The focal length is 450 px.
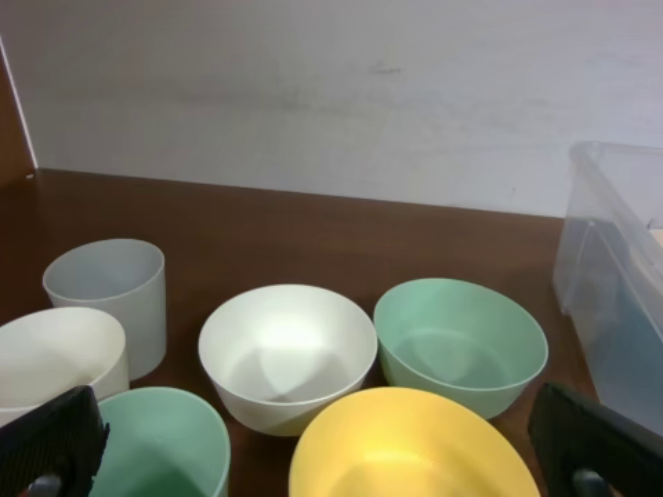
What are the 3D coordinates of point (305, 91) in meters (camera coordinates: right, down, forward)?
(-0.033, -0.201, 0.574)

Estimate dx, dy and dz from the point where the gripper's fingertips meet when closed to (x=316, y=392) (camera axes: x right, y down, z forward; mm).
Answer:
(-7, 68, 220)

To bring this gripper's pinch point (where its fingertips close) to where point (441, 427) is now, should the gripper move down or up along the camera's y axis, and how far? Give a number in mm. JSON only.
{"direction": "down", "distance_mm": 69}

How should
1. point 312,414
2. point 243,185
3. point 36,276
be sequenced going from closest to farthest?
1. point 312,414
2. point 36,276
3. point 243,185

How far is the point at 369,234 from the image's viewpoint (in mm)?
539

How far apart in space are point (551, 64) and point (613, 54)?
0.065 m

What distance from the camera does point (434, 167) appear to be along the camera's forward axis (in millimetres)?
597

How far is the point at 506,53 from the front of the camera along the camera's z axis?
1.707 feet

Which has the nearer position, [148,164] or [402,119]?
[402,119]

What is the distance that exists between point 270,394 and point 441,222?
1.130 feet

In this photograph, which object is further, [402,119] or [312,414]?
[402,119]

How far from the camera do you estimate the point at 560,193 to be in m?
0.589

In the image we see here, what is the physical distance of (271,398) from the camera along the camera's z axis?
31.1 cm

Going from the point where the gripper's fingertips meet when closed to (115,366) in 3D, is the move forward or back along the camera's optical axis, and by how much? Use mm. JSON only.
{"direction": "forward", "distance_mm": 127}

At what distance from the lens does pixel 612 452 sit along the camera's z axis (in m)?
0.071

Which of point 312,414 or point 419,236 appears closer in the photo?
point 312,414

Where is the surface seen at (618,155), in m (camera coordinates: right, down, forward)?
(0.263, -0.086, 0.414)

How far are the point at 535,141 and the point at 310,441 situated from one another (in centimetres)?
48.5

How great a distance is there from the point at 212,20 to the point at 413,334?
1.476 feet

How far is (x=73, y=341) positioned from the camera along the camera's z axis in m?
0.264

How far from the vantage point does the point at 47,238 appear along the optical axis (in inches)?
19.59

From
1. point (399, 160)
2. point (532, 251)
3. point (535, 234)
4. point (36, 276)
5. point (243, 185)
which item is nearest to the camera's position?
point (36, 276)

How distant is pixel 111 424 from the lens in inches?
7.97

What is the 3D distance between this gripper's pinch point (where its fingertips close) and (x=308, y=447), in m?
0.151

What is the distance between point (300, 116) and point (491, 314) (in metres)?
0.364

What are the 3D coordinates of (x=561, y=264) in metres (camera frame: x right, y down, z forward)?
(0.220, 0.015, 0.432)

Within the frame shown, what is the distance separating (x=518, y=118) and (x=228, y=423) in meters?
0.481
